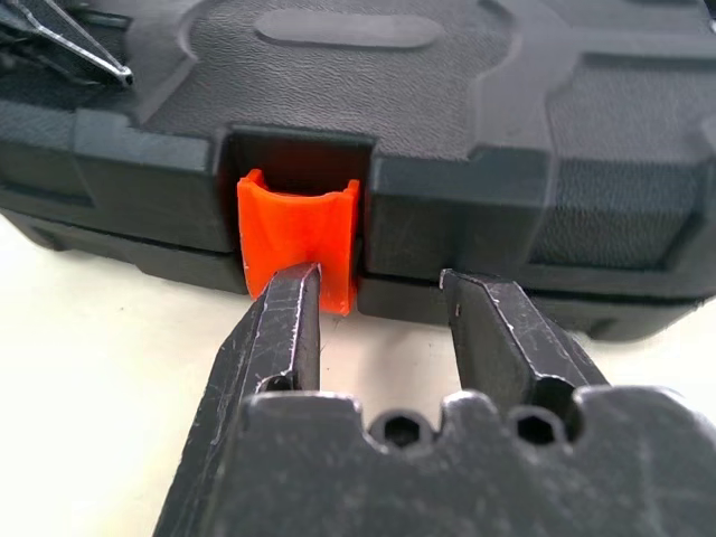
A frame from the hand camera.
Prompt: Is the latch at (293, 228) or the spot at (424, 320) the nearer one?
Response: the latch at (293, 228)

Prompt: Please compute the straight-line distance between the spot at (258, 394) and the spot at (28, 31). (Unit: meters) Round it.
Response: 0.11 m

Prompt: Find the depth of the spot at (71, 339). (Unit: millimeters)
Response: 136 mm

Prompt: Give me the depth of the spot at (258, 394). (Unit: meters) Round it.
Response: 0.06 m

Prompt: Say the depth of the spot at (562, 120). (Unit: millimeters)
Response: 100 mm

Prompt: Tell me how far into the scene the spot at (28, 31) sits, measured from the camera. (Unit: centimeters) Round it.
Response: 11 cm

